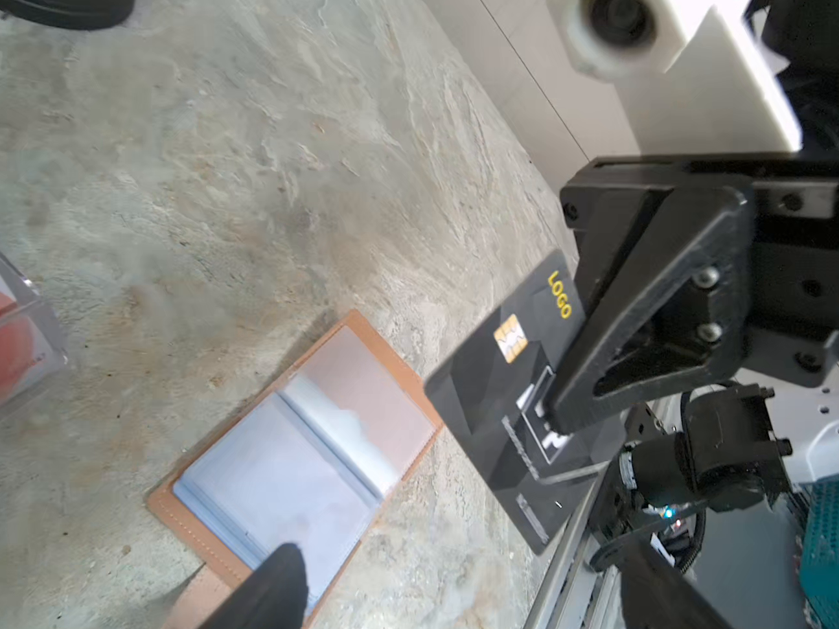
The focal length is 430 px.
horizontal and vertical end effector correction for the black credit card at (508, 385): 12 millimeters right / 15 millimeters up
the black credit card at (508, 385) axial distance ahead of gripper: 38 millimeters
